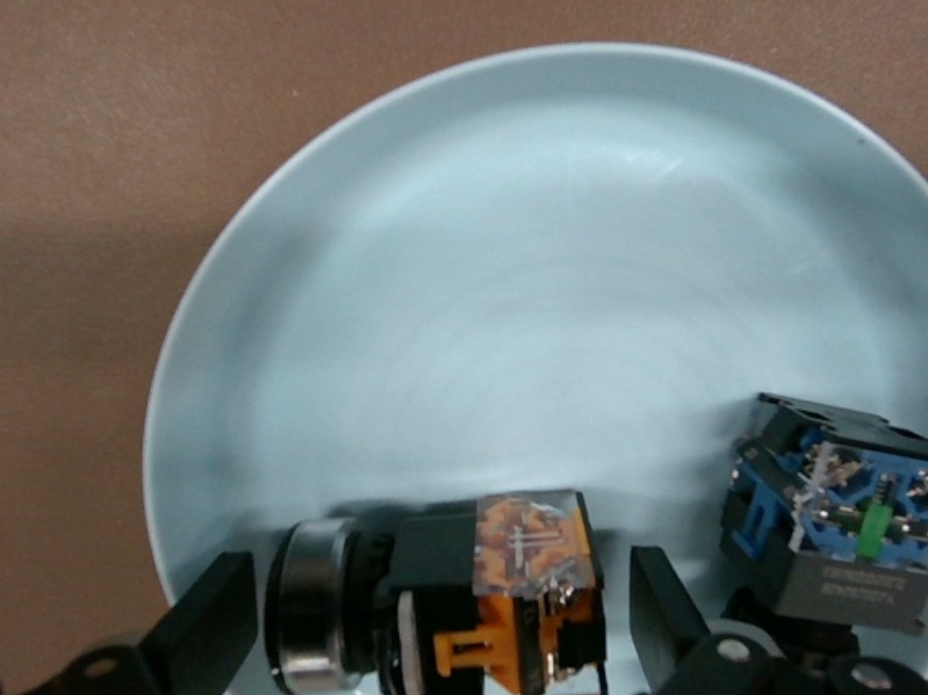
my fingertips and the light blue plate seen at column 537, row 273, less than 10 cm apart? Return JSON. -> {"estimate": true}
